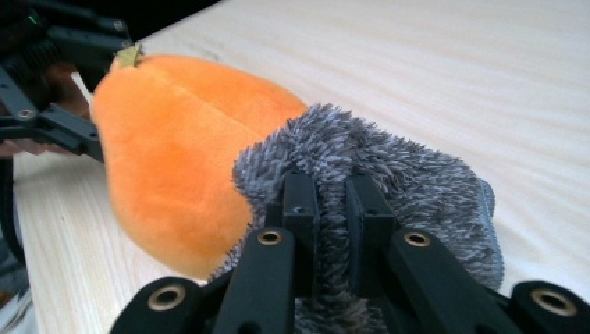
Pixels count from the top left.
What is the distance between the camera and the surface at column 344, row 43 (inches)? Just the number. 14.3
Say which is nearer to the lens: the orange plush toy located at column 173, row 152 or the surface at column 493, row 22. orange plush toy located at column 173, row 152
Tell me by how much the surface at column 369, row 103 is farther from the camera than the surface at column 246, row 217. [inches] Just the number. 5.9
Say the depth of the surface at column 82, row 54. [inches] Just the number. 7.8
